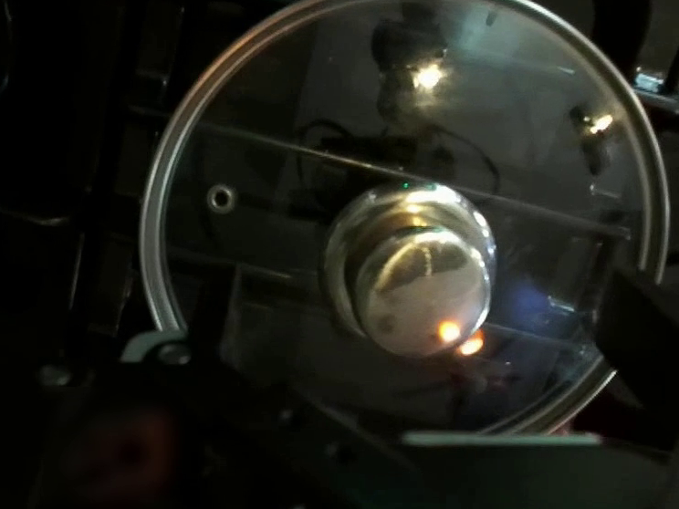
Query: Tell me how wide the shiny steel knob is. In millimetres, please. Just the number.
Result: 55
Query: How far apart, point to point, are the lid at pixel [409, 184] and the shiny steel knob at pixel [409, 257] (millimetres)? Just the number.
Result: 42
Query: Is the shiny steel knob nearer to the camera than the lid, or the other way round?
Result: shiny steel knob
